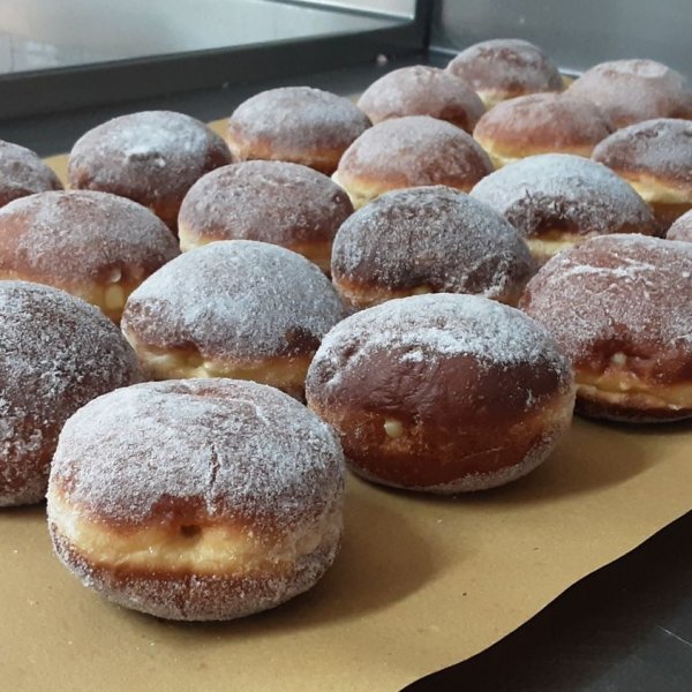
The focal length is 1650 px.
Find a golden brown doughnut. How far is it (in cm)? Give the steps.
Position in the image: (196, 497)
Edge pixels: (49, 495), (341, 499)
Size in pixels = √((341 − 49)² + (499 − 495)²) = 292 px
Physical size ≈ 8.8 cm
Depth = focal length × physical size / size in pixels = 1650 × 8.8 / 292 = 49.7 cm
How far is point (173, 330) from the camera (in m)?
0.611
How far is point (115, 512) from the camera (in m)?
0.489
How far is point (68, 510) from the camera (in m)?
0.497
